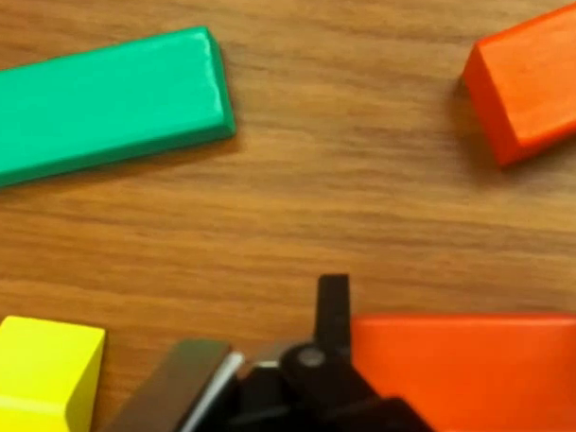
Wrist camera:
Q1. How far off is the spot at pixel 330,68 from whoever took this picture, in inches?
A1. Looks like 8.4 inches.

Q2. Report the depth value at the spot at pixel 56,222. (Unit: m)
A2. 0.221 metres, roughly.

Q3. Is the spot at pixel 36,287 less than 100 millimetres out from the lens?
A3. no

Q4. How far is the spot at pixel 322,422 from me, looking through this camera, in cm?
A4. Estimated at 10.0 centimetres.

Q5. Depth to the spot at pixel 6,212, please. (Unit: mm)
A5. 224 millimetres.

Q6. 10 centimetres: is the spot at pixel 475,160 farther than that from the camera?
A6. yes

